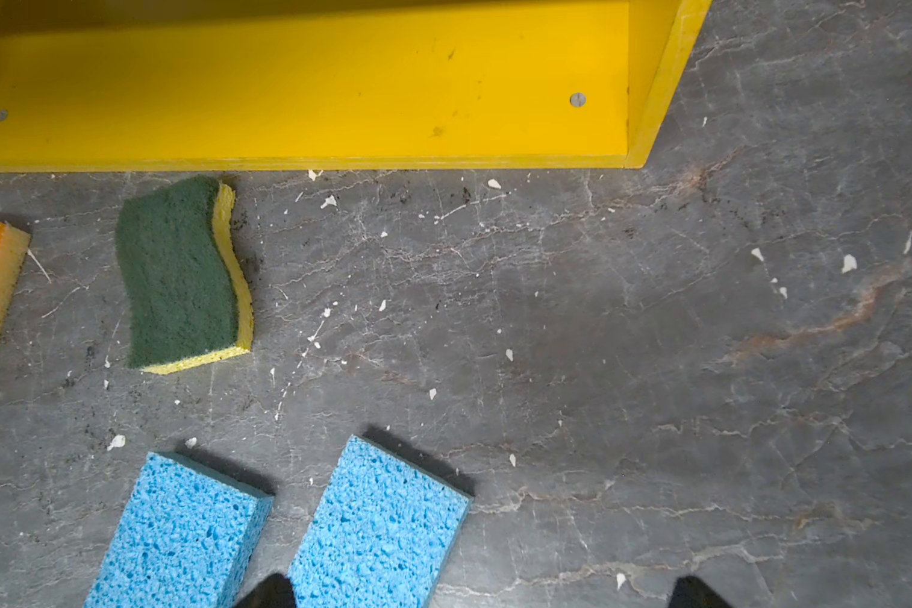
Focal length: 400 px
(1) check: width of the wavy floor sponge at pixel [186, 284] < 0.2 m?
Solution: yes
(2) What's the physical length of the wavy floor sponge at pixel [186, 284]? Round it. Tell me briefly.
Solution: Roughly 0.11 m.
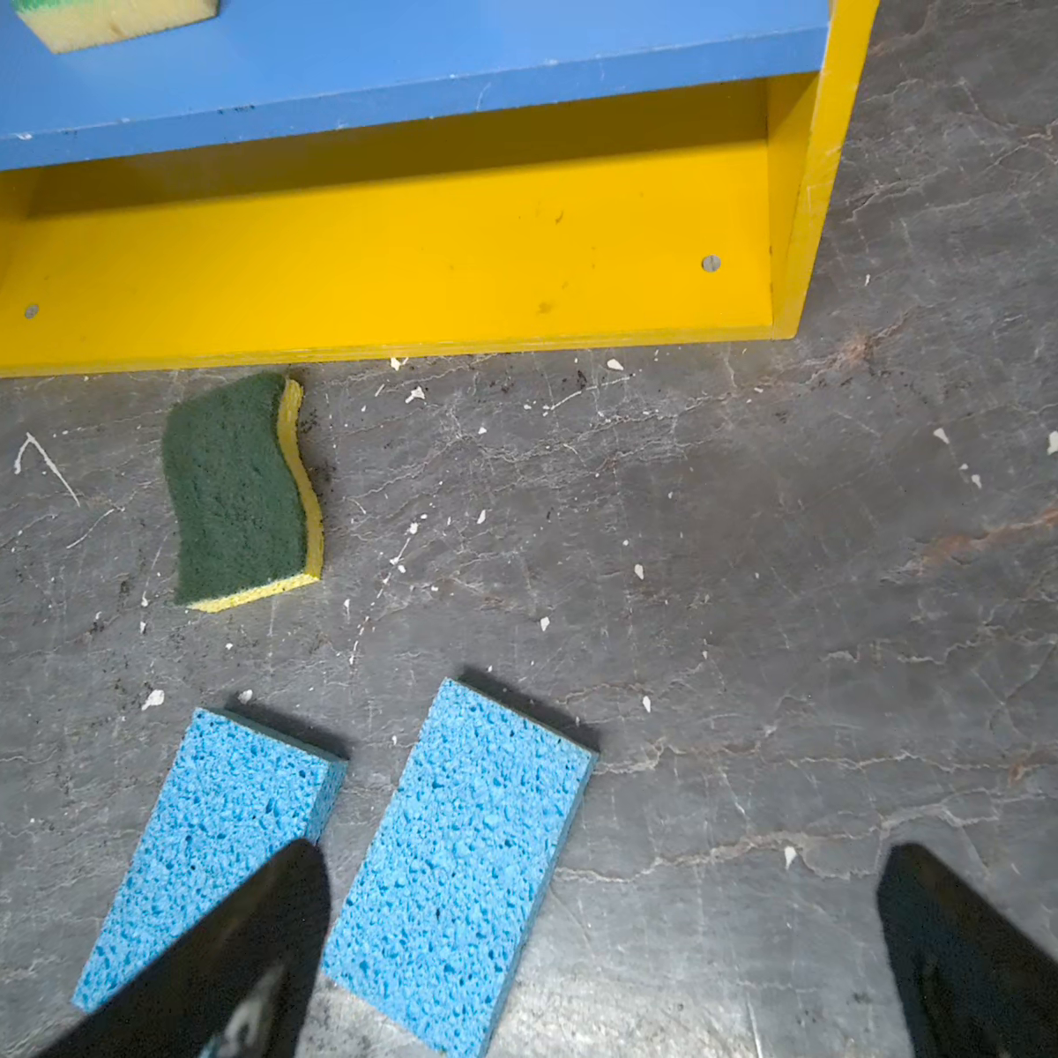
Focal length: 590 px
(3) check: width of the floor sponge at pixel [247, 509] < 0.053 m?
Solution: no
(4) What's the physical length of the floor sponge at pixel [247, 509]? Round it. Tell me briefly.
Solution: Roughly 0.11 m.
